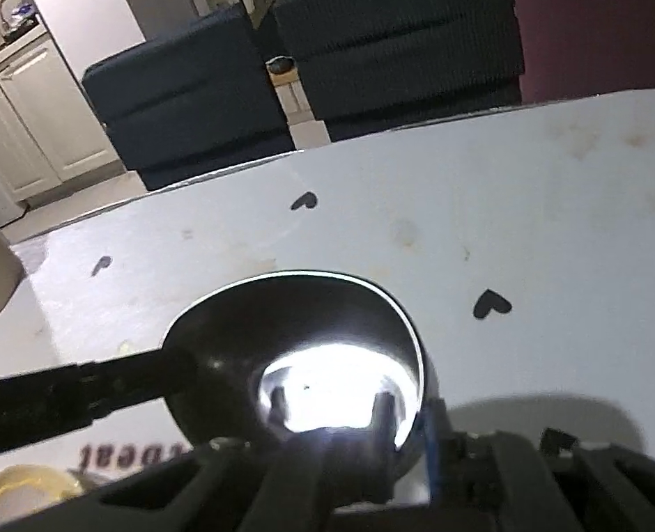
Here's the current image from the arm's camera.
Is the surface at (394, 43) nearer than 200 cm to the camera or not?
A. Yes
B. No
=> A
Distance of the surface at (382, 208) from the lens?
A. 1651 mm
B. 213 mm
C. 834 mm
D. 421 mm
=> D
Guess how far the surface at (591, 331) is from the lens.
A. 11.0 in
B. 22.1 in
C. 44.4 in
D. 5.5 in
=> A
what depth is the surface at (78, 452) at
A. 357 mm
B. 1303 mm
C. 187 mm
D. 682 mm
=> A
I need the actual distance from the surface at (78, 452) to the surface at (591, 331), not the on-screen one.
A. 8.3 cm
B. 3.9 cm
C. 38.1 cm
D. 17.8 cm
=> C
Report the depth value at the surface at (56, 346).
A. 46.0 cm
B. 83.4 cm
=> A
